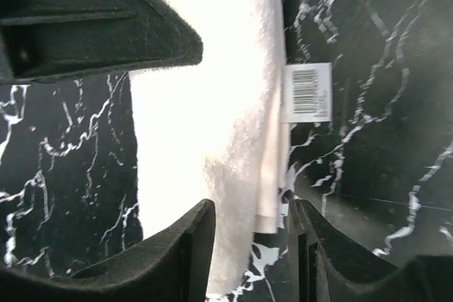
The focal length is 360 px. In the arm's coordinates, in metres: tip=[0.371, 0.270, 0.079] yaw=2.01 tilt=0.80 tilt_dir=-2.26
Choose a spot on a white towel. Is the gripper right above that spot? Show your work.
White towel: at (209, 131)
Spot straight below the gripper: (297, 177)
Gap right in the picture ≈ -0.034 m
Gap up in the picture ≈ 0.028 m
Picture right, in the arm's axes = (cos(yaw), sin(yaw)) = (cos(2.01), sin(2.01)) = (-0.425, 0.905)
Picture up, in the arm's axes = (-sin(yaw), cos(yaw)) = (-0.905, -0.425)
Move = gap right × picture right + gap up × picture up = -0.034 × (-0.425, 0.905) + 0.028 × (-0.905, -0.425) = (-0.011, -0.043) m
Target = tip + move = (0.371, 0.270) + (-0.011, -0.043) = (0.360, 0.227) m
Distance to move = √((-0.011)² + (-0.043)²) = 0.044 m
Lined up (within 0.02 m)? 0.044 ≥ 0.02, so no
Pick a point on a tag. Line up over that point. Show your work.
Tag: at (308, 77)
Spot straight below the gripper: (297, 177)
Gap right in the picture ≈ 0.006 m
Gap up in the picture ≈ 0.056 m
Picture right, in the arm's axes = (cos(yaw), sin(yaw)) = (cos(2.01), sin(2.01)) = (-0.425, 0.905)
Picture up, in the arm's axes = (-sin(yaw), cos(yaw)) = (-0.905, -0.425)
Move = gap right × picture right + gap up × picture up = 0.006 × (-0.425, 0.905) + 0.056 × (-0.905, -0.425) = (-0.053, -0.018) m
Target = tip + move = (0.371, 0.270) + (-0.053, -0.018) = (0.318, 0.252) m
Distance to move = √((-0.053)² + (-0.018)²) = 0.056 m
Already lined up (within 0.02 m)? 0.056 ≥ 0.02, so no
